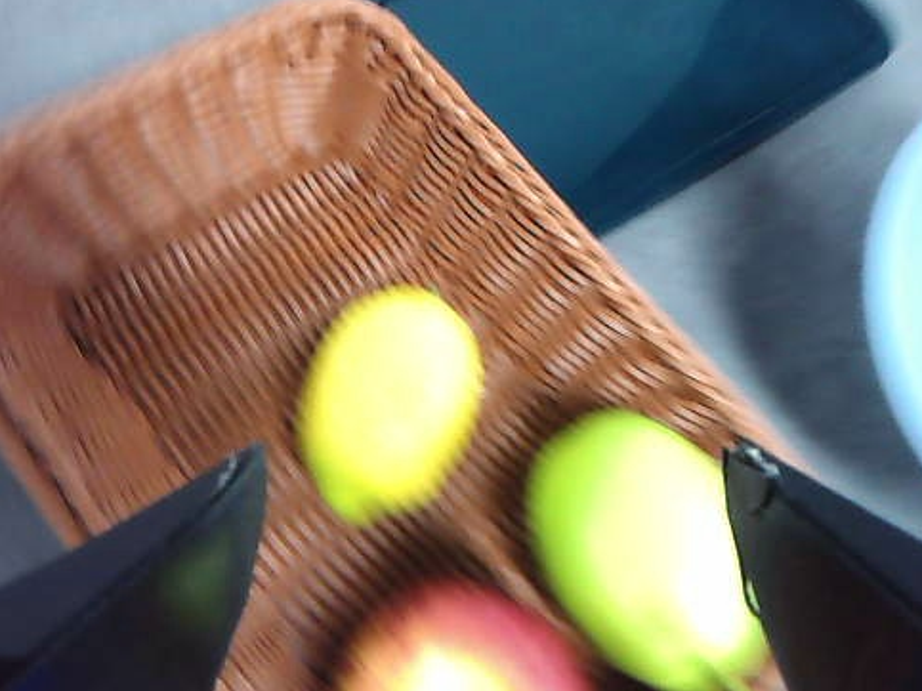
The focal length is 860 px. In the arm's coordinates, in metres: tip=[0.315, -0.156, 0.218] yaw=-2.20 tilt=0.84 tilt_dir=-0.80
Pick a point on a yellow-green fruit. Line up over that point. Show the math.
Yellow-green fruit: at (648, 554)
Going straight down, the gripper lands at: (411, 597)
Error right in the image ≈ 0.070 m
Error up in the image ≈ 0.013 m
Image right, in the arm's axes = (cos(yaw), sin(yaw)) = (cos(-2.20), sin(-2.20)) = (-0.589, -0.808)
Image up, in the arm's axes = (-sin(yaw), cos(yaw)) = (0.808, -0.589)
Move = error right × image right + error up × image up = 0.070 × (-0.589, -0.808) + 0.013 × (0.808, -0.589) = (-0.031, -0.064) m
Goal = tip + move = (0.315, -0.156) + (-0.031, -0.064) = (0.284, -0.220) m
Distance to move = √((-0.031)² + (-0.064)²) = 0.071 m
Already lined up (within 0.02 m)? 0.071 ≥ 0.02, so no
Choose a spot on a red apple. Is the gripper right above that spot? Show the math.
Red apple: at (457, 686)
Going straight down, the gripper lands at: (411, 597)
Error right in the image ≈ 0.013 m
Error up in the image ≈ -0.024 m
Image right, in the arm's axes = (cos(yaw), sin(yaw)) = (cos(-2.20), sin(-2.20)) = (-0.589, -0.808)
Image up, in the arm's axes = (-sin(yaw), cos(yaw)) = (0.808, -0.589)
Move = error right × image right + error up × image up = 0.013 × (-0.589, -0.808) + (-0.024) × (0.808, -0.589) = (-0.027, 0.004) m
Goal = tip + move = (0.315, -0.156) + (-0.027, 0.004) = (0.288, -0.152) m
Distance to move = √((-0.027)² + 0.004²) = 0.027 m
Lined up (within 0.02 m)? 0.027 ≥ 0.02, so no
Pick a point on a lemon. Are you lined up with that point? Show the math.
Lemon: at (392, 399)
Going straight down, the gripper lands at: (411, 597)
Error right in the image ≈ -0.008 m
Error up in the image ≈ 0.062 m
Image right, in the arm's axes = (cos(yaw), sin(yaw)) = (cos(-2.20), sin(-2.20)) = (-0.589, -0.808)
Image up, in the arm's axes = (-sin(yaw), cos(yaw)) = (0.808, -0.589)
Move = error right × image right + error up × image up = -0.008 × (-0.589, -0.808) + 0.062 × (0.808, -0.589) = (0.055, -0.030) m
Goal = tip + move = (0.315, -0.156) + (0.055, -0.030) = (0.370, -0.186) m
Distance to move = √(0.055² + (-0.030)²) = 0.063 m
Lined up (within 0.02 m)? 0.063 ≥ 0.02, so no
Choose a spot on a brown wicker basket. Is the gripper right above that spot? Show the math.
Brown wicker basket: at (163, 182)
Going straight down, the gripper lands at: (411, 597)
Error right in the image ≈ -0.099 m
Error up in the image ≈ 0.157 m
Image right, in the arm's axes = (cos(yaw), sin(yaw)) = (cos(-2.20), sin(-2.20)) = (-0.589, -0.808)
Image up, in the arm's axes = (-sin(yaw), cos(yaw)) = (0.808, -0.589)
Move = error right × image right + error up × image up = -0.099 × (-0.589, -0.808) + 0.157 × (0.808, -0.589) = (0.185, -0.012) m
Goal = tip + move = (0.315, -0.156) + (0.185, -0.012) = (0.500, -0.168) m
Distance to move = √(0.185² + (-0.012)²) = 0.185 m
Lined up (within 0.02 m)? 0.185 ≥ 0.02, so no
